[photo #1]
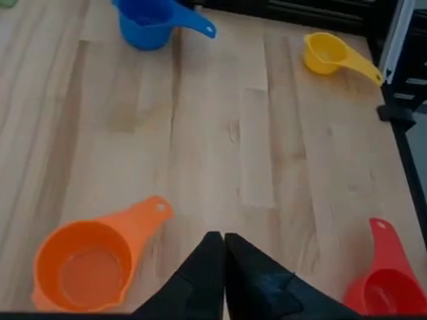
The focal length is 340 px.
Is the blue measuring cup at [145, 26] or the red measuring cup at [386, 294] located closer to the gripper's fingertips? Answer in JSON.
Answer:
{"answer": "red measuring cup"}
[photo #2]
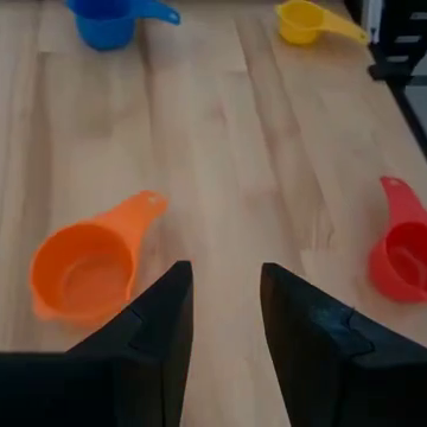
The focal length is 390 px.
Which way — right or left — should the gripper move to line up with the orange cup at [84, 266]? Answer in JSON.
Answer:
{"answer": "left"}
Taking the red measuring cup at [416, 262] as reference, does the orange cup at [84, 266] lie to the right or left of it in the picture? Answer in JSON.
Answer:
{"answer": "left"}
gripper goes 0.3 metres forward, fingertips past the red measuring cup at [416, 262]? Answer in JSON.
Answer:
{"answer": true}
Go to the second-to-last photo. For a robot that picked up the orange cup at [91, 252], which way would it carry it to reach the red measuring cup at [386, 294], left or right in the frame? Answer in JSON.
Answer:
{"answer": "right"}
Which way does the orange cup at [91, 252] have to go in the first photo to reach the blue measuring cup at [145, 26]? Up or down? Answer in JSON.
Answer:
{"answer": "up"}
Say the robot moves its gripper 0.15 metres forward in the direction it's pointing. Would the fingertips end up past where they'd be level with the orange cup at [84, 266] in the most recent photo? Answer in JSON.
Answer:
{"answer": false}
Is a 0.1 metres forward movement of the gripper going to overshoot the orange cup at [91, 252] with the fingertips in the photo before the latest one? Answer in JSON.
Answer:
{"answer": false}
